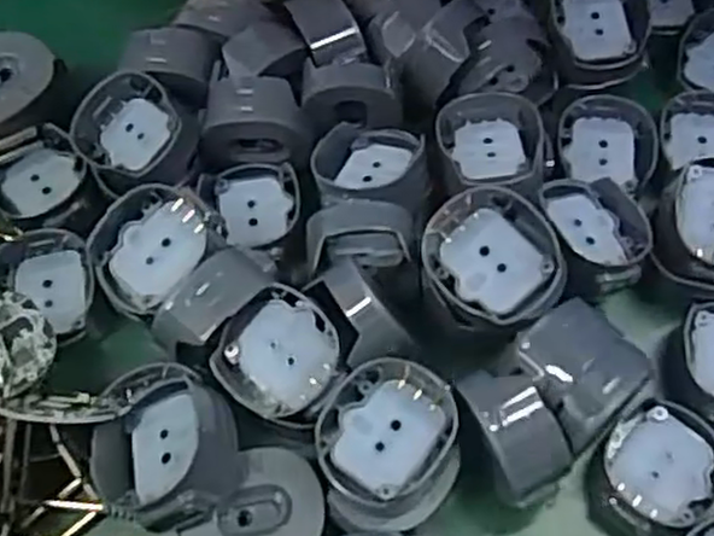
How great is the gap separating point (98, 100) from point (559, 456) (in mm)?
137

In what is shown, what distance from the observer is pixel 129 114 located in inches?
8.25

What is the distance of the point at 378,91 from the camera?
0.20 meters

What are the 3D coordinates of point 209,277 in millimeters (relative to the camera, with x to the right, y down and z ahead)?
(-31, 2, 181)

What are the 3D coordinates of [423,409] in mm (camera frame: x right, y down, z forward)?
(14, 29, 170)

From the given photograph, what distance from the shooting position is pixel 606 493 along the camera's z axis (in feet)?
0.56

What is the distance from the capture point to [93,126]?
0.695 feet

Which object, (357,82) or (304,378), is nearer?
(304,378)

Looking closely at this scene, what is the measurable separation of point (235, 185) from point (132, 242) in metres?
0.03

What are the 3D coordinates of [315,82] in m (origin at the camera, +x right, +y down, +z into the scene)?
(-0.010, -0.045, 0.204)

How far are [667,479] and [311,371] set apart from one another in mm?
78

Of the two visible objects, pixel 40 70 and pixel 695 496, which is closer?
pixel 695 496

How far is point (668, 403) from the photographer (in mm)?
181

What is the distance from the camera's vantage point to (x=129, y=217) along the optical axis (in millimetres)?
195

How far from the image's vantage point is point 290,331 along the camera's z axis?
0.18 meters

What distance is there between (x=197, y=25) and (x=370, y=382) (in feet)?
0.34

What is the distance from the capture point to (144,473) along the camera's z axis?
0.557 ft

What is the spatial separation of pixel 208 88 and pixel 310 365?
0.253ft

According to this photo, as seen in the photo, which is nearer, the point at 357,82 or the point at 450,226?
the point at 450,226

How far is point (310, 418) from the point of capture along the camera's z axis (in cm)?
17.3
